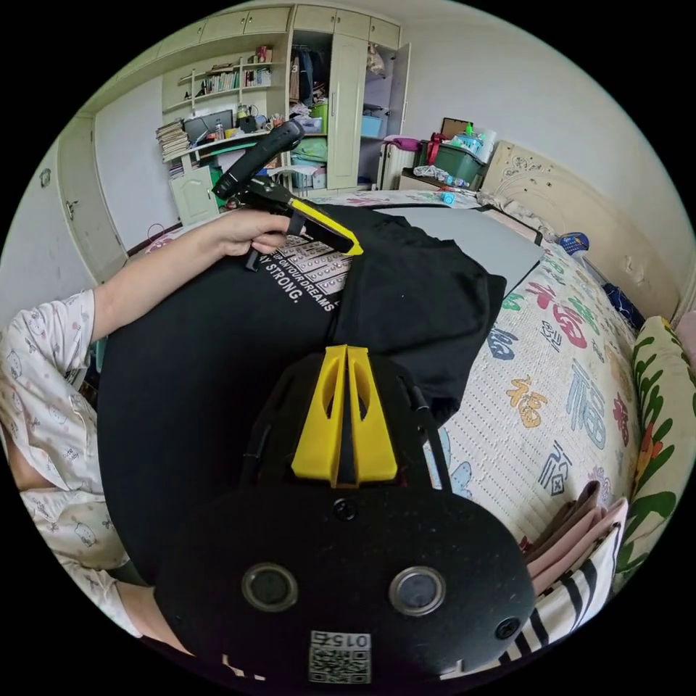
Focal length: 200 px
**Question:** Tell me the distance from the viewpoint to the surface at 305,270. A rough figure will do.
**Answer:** about 285 mm

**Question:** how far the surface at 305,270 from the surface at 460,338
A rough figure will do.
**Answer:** about 230 mm

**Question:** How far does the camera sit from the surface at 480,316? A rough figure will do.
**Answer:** about 244 mm

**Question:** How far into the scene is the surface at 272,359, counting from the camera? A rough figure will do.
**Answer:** about 197 mm

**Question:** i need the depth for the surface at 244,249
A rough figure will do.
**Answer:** about 245 mm

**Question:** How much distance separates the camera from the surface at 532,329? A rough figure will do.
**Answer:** about 250 mm

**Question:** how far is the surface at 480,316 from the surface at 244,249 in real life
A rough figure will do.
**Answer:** about 339 mm

